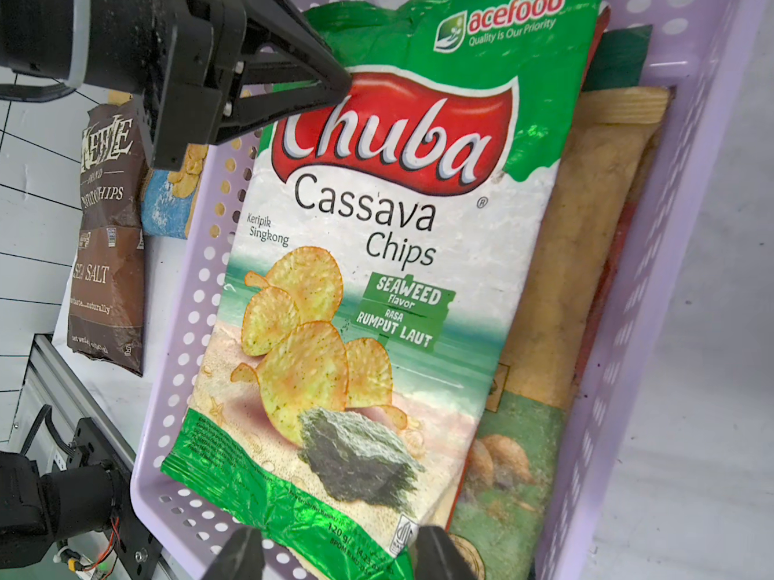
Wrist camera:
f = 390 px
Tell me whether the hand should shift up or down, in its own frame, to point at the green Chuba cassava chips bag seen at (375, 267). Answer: up
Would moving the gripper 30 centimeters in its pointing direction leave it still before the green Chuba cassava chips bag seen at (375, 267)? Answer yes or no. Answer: no
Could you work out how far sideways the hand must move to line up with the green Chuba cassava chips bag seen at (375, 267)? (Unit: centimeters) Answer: 1.7 centimeters to the right
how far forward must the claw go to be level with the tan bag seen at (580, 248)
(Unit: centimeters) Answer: 11.1 centimeters
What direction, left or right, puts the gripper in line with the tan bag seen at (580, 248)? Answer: right
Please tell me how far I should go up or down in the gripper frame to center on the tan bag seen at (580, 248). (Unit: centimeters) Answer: 3.8 centimeters up
